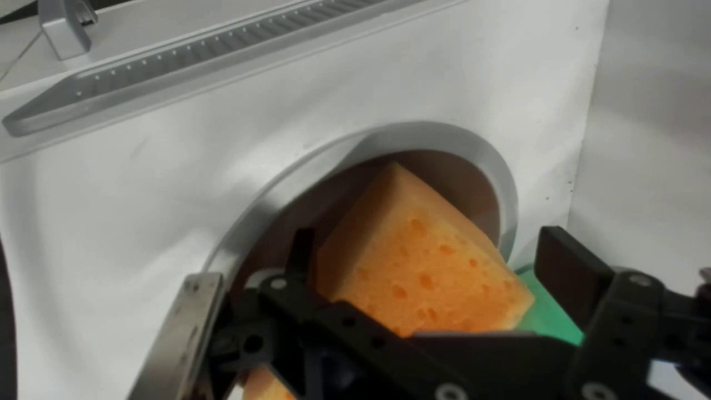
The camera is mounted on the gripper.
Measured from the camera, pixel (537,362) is three inches away.
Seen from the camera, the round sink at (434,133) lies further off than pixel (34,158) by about two inches.
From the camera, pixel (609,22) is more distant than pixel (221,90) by two inches.
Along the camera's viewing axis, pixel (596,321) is four inches out.
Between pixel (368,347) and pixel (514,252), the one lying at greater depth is pixel (514,252).
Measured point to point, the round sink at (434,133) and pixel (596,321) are three inches apart.
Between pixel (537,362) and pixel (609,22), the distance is six inches.
